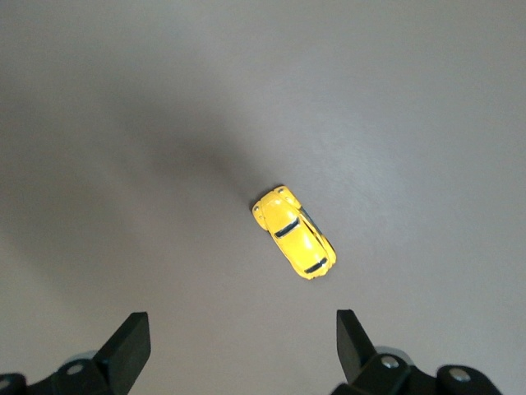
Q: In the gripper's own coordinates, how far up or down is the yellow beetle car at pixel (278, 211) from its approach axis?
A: Up: 32 mm
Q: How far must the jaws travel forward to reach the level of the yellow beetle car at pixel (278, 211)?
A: 136 mm
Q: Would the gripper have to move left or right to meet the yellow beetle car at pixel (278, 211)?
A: Right
